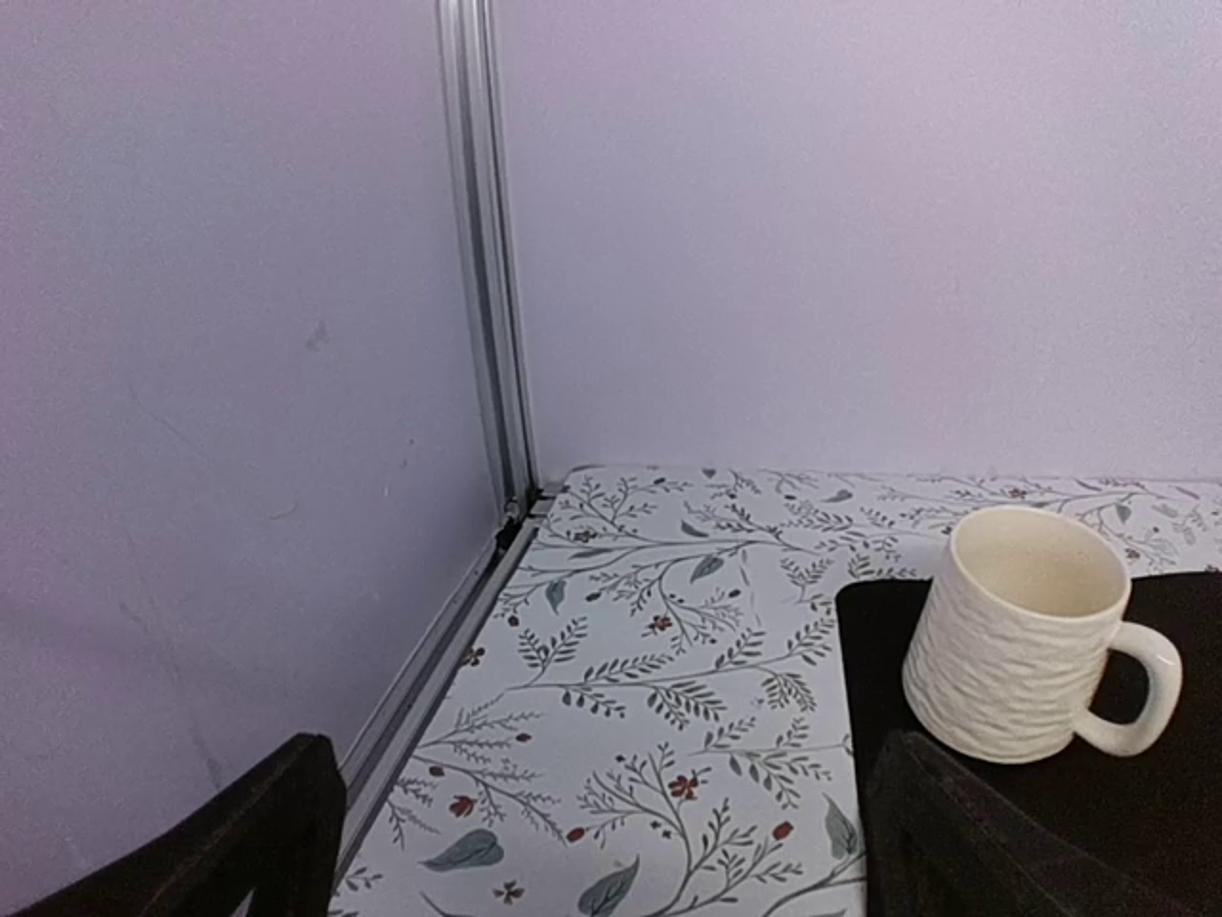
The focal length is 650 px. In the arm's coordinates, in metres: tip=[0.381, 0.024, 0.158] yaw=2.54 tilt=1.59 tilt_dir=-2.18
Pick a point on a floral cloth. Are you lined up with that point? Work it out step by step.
Floral cloth: pixel (634, 753)
Spot straight below the gripper: below the picture
Error right in the picture ≈ 0.003 m
Error up in the picture ≈ 0.128 m
Picture right, in the arm's axes = (cos(yaw), sin(yaw)) = (cos(2.54), sin(2.54)) = (-0.824, 0.566)
Picture up, in the arm's axes = (-sin(yaw), cos(yaw)) = (-0.566, -0.824)
Move = error right × picture right + error up × picture up = 0.003 × (-0.824, 0.566) + 0.128 × (-0.566, -0.824) = (-0.075, -0.104) m
New position = tip + move = (0.381, 0.024) + (-0.075, -0.104) = (0.306, -0.080) m
Length of the move = √((-0.075)² + (-0.104)²) = 0.128 m
Lined up (within 0.02 m)? 0.128 ≥ 0.02, so no
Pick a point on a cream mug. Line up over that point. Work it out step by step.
Cream mug: pixel (1020, 625)
Spot straight below the gripper: below the picture
Error right in the picture ≈ 0.155 m
Error up in the picture ≈ 0.099 m
Picture right, in the arm's axes = (cos(yaw), sin(yaw)) = (cos(2.54), sin(2.54)) = (-0.824, 0.566)
Picture up, in the arm's axes = (-sin(yaw), cos(yaw)) = (-0.566, -0.824)
Move = error right × picture right + error up × picture up = 0.155 × (-0.824, 0.566) + 0.099 × (-0.566, -0.824) = (-0.184, 0.006) m
New position = tip + move = (0.381, 0.024) + (-0.184, 0.006) = (0.197, 0.030) m
Length of the move = √((-0.184)² + 0.006²) = 0.184 m
Lined up to begin with (within 0.02 m)? 0.184 ≥ 0.02, so no
